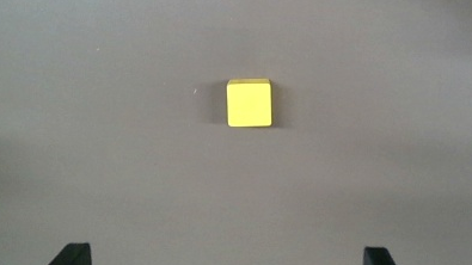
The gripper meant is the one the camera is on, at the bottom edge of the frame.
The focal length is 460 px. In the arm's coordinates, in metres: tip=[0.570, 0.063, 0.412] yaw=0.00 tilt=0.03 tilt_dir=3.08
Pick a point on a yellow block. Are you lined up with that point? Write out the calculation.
Yellow block: at (249, 103)
Going straight down, the gripper lands at: (259, 105)
Offset right in the image ≈ -0.011 m
Offset up in the image ≈ 0.003 m
Image right, in the arm's axes = (cos(yaw), sin(yaw)) = (cos(0.00), sin(0.00)) = (1.000, 0.000)
Image up, in the arm's axes = (-sin(yaw), cos(yaw)) = (0.000, 1.000)
Move = offset right × image right + offset up × image up = -0.011 × (1.000, 0.000) + 0.003 × (0.000, 1.000) = (-0.011, 0.003) m
Target = tip + move = (0.570, 0.063) + (-0.011, 0.003) = (0.559, 0.066) m
Length of the move = √((-0.011)² + 0.003²) = 0.011 m
Lined up (within 0.02 m)? 0.011 < 0.02, so yes
